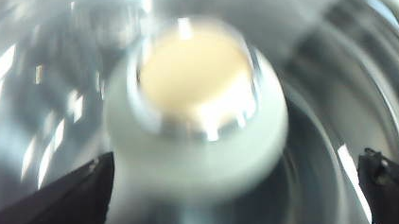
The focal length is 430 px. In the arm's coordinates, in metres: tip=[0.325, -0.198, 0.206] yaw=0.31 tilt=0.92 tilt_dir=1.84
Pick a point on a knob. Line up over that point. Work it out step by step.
Knob: at (198, 100)
Where the gripper would land: (234, 192)
Error right in the image ≈ -0.013 m
Error up in the image ≈ 0.021 m
Image right, in the arm's axes = (cos(yaw), sin(yaw)) = (cos(0.31), sin(0.31)) = (0.952, 0.305)
Image up, in the arm's axes = (-sin(yaw), cos(yaw)) = (-0.305, 0.952)
Move = error right × image right + error up × image up = -0.013 × (0.952, 0.305) + 0.021 × (-0.305, 0.952) = (-0.019, 0.016) m
New position = tip + move = (0.325, -0.198) + (-0.019, 0.016) = (0.306, -0.182) m
Distance to move = √((-0.019)² + 0.016²) = 0.025 m
Already lined up (within 0.02 m)? 0.025 ≥ 0.02, so no
